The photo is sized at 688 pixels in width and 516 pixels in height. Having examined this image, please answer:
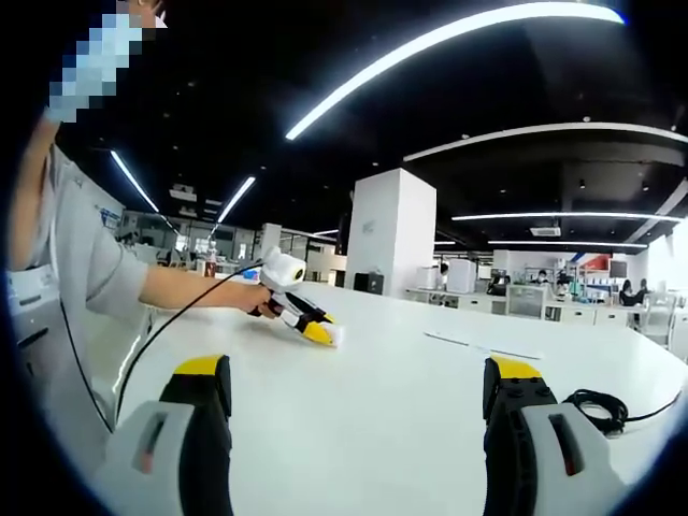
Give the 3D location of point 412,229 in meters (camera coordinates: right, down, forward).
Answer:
(0.862, -0.517, 3.449)

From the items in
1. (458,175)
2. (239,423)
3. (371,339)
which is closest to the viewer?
(239,423)

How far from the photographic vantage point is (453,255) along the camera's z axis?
18.383 feet

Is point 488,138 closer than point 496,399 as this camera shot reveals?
No

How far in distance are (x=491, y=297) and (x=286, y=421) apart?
2.545m

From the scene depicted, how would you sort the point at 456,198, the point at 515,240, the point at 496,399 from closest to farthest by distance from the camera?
the point at 496,399, the point at 456,198, the point at 515,240

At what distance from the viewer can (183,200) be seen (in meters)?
4.841

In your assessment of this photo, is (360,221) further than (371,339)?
Yes

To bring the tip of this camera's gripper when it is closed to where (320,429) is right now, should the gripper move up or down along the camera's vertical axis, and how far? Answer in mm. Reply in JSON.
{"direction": "down", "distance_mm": 84}

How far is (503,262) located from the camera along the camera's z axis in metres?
5.052

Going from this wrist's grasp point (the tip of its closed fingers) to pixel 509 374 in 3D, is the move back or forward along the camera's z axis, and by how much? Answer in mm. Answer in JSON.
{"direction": "back", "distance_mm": 50}

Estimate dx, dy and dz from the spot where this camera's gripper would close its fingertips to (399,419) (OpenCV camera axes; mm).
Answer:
(29, 93, 47)

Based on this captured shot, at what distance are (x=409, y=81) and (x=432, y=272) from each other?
2330 millimetres

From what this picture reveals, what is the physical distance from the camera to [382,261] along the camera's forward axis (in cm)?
334.4

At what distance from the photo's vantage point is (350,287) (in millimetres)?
3779

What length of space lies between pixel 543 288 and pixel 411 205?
2358 mm

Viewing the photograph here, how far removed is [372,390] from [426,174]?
3920 millimetres

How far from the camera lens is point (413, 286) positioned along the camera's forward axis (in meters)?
3.232

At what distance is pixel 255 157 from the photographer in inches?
135.31

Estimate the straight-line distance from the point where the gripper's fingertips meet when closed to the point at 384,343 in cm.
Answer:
33.2

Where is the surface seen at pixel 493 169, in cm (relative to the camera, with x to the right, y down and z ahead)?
(216.1, -147.5, 289.9)

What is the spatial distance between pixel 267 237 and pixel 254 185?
1.378 m

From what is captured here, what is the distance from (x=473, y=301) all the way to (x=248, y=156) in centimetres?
410.6

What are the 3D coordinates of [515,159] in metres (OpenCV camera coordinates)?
(2.316, -1.508, 2.474)

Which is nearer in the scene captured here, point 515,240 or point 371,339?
point 371,339

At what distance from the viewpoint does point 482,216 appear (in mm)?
4601

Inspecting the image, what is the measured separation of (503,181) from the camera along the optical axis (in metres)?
3.113
